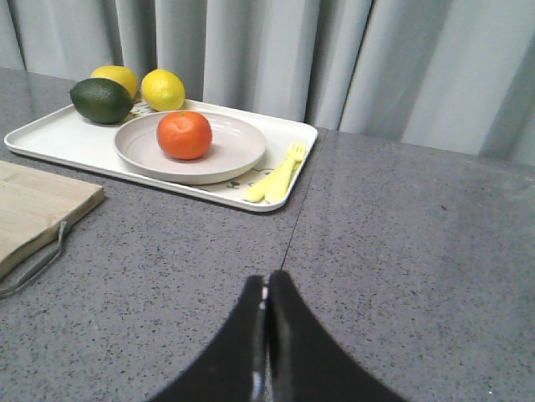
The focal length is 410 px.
### Is the orange located at (185, 130) small enough across to fit between gripper fingers set to 0.16 m? Write 1 for yes and 0 for no.
1

### Does the tray located at (62, 137) have to move left or right to be centred horizontally in the picture?
right

### To get to the plate located at (238, 142) in this view, which way must the tray located at (62, 137) slide, left or right?
right

### In the photo, is the orange located at (185, 130) further right or further left than the tray located at (62, 137)?
right

